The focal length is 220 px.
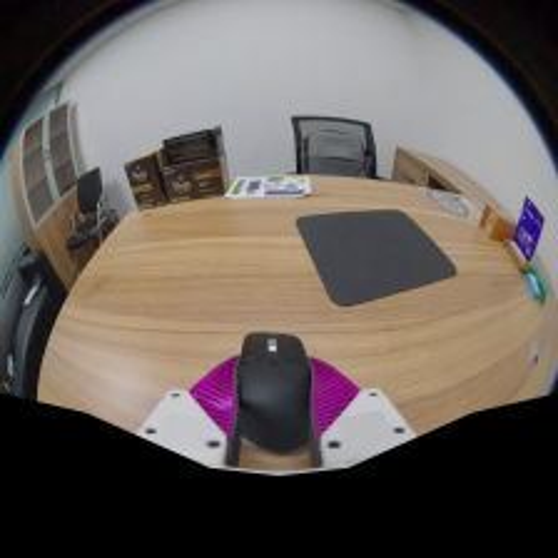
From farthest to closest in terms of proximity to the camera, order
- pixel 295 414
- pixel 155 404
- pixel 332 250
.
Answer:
pixel 332 250, pixel 155 404, pixel 295 414

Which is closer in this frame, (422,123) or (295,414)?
(295,414)

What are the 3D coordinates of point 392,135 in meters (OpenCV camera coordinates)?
(0.900, -1.133, 1.276)

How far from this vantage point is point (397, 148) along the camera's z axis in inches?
41.85

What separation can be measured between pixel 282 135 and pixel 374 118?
2.445 ft

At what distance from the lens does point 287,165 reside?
61.51 inches

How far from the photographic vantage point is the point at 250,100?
46.14 inches

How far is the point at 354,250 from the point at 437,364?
0.211 metres

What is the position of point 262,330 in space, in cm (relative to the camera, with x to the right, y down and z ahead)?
(-1.8, 5.8, 23.8)

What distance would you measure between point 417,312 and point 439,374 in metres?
0.092

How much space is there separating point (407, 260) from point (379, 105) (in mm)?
1610

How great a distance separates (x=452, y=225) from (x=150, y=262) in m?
0.656

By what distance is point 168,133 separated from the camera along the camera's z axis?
1.295 metres

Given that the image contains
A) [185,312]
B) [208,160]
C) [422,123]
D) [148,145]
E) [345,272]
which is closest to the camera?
[185,312]

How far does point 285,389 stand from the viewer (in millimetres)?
116

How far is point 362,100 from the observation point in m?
1.107

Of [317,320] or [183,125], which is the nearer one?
[317,320]

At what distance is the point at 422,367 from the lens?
190mm

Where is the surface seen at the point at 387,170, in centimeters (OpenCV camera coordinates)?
(90.5, -90.0, 150.3)

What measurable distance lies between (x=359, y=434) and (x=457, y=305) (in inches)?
11.57

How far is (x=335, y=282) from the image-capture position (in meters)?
0.280

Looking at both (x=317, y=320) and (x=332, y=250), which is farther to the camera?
(x=332, y=250)

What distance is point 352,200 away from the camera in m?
0.450
